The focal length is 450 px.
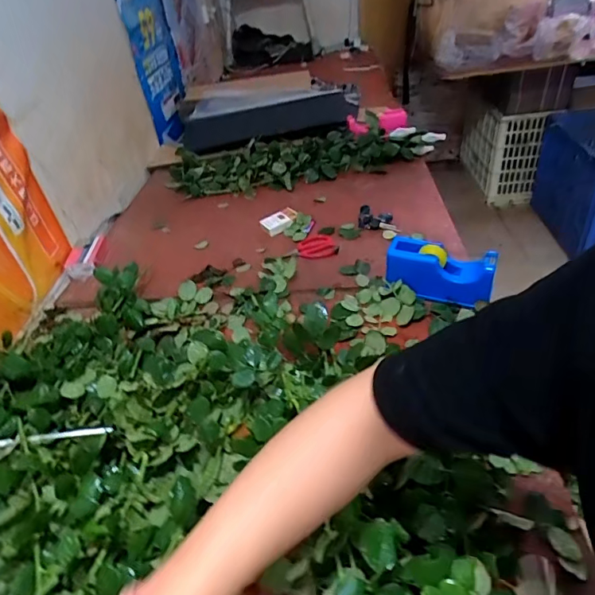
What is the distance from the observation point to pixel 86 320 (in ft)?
3.316

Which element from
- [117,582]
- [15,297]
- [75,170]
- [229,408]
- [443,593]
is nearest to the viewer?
[443,593]

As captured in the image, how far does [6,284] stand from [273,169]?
903 millimetres

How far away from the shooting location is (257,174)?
1559 mm

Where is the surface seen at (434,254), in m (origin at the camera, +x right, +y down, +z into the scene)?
(0.259, -0.082, 0.856)

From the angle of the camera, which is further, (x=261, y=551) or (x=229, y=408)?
(x=229, y=408)

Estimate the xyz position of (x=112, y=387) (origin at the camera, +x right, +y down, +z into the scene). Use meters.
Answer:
(-0.317, 0.155, 0.779)

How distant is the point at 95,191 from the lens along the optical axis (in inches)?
54.42

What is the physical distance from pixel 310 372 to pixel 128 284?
0.439 meters

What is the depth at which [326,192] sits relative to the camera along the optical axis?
56.57 inches

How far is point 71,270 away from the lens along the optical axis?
1.141 metres

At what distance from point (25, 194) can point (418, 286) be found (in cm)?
89.5

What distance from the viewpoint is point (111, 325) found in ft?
2.756

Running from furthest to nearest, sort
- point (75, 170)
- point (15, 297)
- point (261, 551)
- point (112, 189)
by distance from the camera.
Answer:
point (112, 189), point (75, 170), point (15, 297), point (261, 551)

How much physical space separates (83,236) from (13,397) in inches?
26.76

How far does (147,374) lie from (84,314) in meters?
0.341

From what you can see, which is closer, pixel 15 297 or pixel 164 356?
pixel 164 356

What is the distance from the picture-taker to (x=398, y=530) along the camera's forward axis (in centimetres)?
44.1

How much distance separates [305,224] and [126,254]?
56.8 cm

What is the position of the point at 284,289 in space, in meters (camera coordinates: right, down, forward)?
(-0.028, -0.018, 0.979)

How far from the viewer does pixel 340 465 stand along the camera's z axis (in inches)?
12.93

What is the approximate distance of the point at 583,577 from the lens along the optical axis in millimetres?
487
